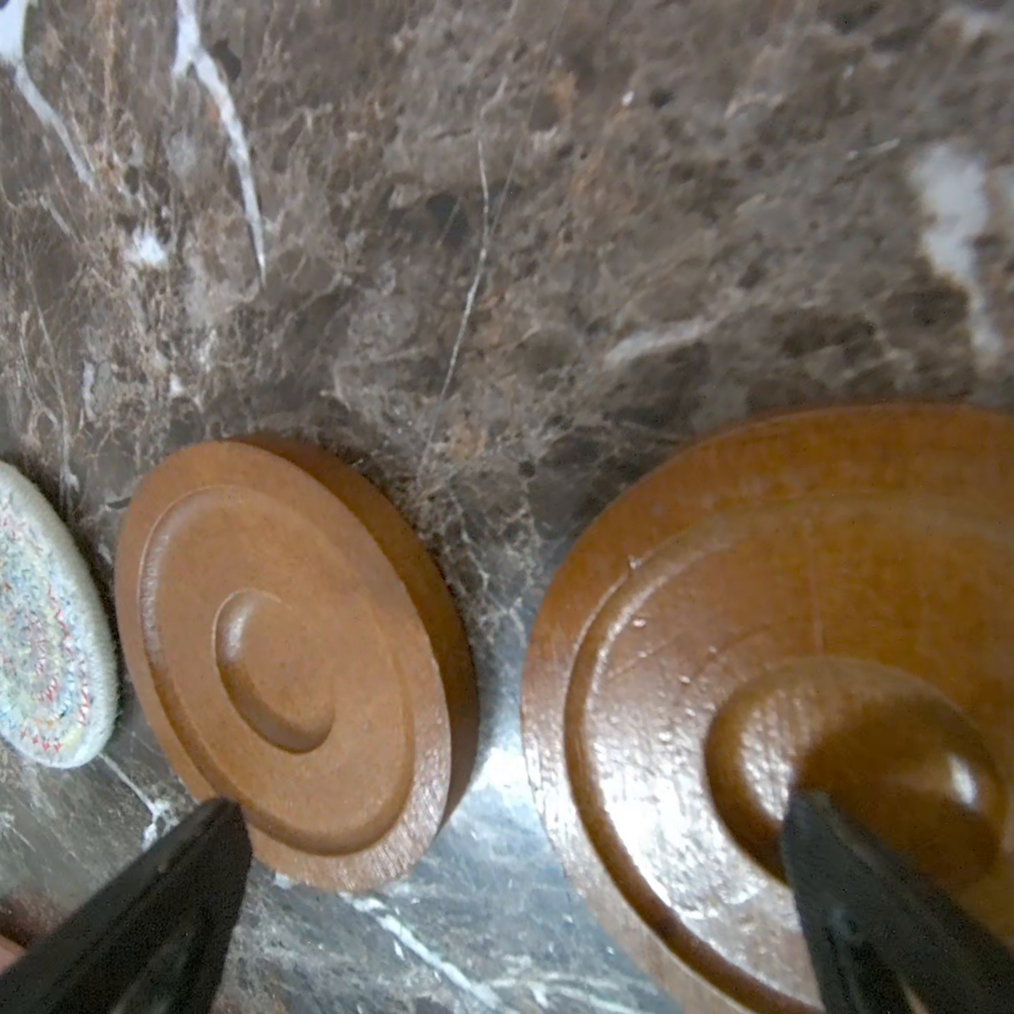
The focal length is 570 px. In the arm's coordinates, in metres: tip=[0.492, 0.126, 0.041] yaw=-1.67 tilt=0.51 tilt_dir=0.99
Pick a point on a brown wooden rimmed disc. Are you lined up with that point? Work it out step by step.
Brown wooden rimmed disc: pixel (289, 624)
Spot straight below the gripper: (542, 775)
Gap right in the picture ~ -0.068 m
Gap up in the picture ~ 0.012 m
Picture right, in the arm's axes = (cos(yaw), sin(yaw)) = (cos(-1.67), sin(-1.67)) = (-0.099, -0.995)
Picture up, in the arm's axes = (-sin(yaw), cos(yaw)) = (0.995, -0.099)
Move = gap right * picture right + gap up * picture up = -0.068 * (-0.099, -0.995) + 0.012 * (0.995, -0.099) = (0.019, 0.066) m
New position = tip + move = (0.492, 0.126) + (0.019, 0.066) = (0.511, 0.192) m
Distance to move = sqrt(0.019**2 + 0.066**2) = 0.069 m
Lined up (within 0.02 m)? 0.069 >= 0.02, so no
